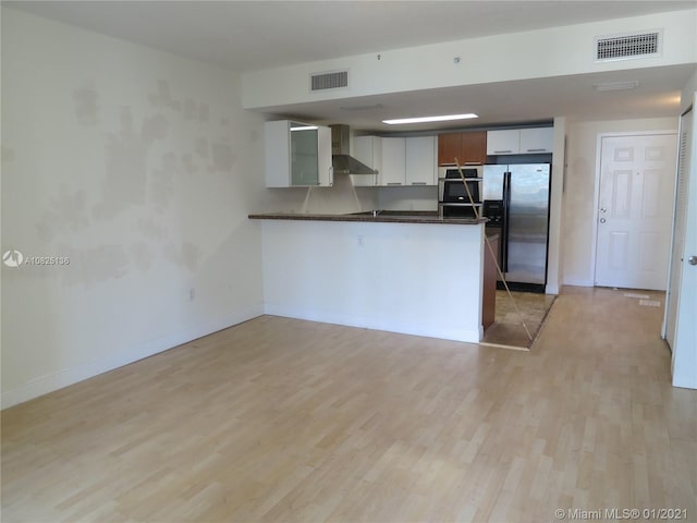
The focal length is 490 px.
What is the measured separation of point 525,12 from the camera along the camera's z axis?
10.8 ft

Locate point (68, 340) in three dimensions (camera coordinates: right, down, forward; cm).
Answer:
(-205, 58, 356)

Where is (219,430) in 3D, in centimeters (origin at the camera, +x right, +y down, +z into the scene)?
(-76, 100, 289)

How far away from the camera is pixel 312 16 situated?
11.0ft

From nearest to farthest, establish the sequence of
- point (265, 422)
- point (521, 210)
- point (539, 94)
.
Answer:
point (265, 422), point (539, 94), point (521, 210)

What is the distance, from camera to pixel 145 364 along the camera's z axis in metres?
4.01

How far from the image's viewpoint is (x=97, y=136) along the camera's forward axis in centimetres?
366

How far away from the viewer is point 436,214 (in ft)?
25.2

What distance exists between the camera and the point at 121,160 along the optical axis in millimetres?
3855

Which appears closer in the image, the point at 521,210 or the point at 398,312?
the point at 398,312

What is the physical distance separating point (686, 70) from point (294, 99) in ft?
10.6

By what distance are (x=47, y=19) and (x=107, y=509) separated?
3126 millimetres

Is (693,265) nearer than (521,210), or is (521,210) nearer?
(693,265)

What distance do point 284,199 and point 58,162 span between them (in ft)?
9.06

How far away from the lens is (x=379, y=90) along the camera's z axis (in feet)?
14.2

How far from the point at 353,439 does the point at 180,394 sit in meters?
1.36

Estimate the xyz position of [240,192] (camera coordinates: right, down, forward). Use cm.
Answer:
(-115, -73, 516)

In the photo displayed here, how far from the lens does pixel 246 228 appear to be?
17.3ft

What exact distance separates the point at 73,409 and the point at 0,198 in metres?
1.43

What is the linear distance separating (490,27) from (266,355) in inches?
124

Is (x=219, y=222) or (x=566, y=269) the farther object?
(x=566, y=269)

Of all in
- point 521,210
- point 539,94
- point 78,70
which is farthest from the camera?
point 521,210

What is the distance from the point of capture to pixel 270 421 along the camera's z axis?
3.00 metres
